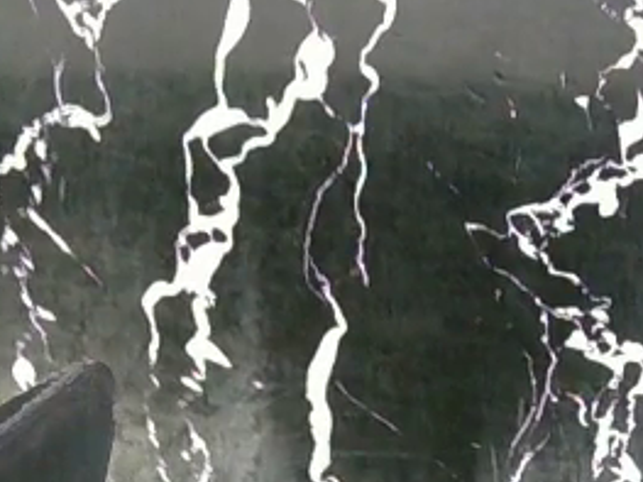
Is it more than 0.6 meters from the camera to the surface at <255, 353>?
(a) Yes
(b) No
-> b
